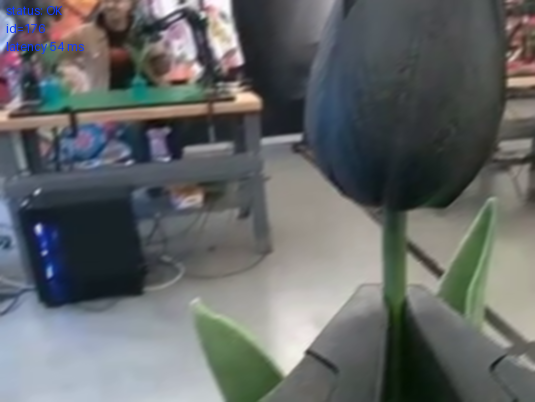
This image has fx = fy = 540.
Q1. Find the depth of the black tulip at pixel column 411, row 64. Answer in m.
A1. About 0.08m

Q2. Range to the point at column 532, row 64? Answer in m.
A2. About 3.33m

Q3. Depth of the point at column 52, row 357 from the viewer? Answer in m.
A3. About 2.33m

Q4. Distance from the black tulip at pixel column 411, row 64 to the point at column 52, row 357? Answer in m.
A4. About 2.51m

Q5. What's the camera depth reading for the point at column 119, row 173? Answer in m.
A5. About 2.80m

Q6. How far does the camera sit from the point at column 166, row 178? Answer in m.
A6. About 2.87m

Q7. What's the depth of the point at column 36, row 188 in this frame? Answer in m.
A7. About 2.73m

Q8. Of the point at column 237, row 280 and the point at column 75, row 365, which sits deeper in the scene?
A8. The point at column 237, row 280

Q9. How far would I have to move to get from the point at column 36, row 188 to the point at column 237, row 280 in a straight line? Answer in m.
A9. About 1.05m

